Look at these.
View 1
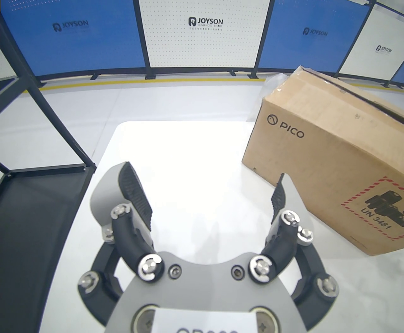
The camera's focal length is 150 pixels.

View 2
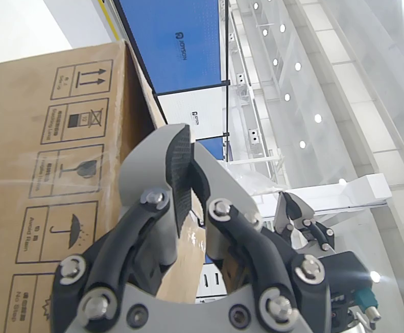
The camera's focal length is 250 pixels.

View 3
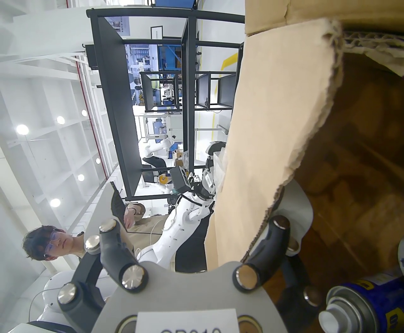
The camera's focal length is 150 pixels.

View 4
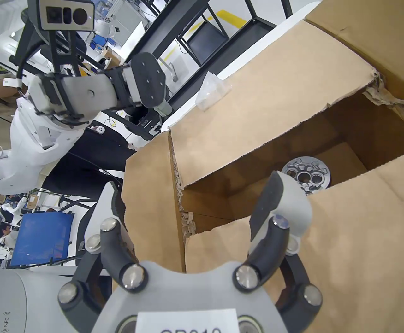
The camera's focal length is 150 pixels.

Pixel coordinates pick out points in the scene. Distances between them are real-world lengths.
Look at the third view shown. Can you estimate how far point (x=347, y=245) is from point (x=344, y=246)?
0.5 cm
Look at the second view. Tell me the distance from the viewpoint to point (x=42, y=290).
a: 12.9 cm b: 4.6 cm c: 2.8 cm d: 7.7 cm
a
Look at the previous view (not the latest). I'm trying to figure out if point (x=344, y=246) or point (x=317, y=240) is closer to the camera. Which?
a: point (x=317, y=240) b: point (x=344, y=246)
b
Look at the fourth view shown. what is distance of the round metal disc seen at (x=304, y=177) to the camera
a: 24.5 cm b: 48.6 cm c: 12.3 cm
a
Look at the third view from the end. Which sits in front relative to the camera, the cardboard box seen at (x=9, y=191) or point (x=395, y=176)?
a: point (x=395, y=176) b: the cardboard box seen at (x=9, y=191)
b
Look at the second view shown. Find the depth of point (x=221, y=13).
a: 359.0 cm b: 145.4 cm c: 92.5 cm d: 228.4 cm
d
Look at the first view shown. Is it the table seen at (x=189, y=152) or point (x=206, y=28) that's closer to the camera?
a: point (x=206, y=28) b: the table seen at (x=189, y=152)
b
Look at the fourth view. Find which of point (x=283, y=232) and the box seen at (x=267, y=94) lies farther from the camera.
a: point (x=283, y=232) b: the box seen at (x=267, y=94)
b
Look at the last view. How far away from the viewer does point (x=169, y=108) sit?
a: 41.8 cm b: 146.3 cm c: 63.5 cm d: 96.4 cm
d
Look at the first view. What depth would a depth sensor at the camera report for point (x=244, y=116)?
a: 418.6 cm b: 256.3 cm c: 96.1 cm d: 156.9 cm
d
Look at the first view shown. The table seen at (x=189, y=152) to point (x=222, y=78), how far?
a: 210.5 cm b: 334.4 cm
a
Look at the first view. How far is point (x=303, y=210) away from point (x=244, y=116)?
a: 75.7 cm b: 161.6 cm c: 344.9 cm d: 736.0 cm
b
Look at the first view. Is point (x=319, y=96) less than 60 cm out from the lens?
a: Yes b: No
a
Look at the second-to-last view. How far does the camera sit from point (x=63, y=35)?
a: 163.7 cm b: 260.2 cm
b
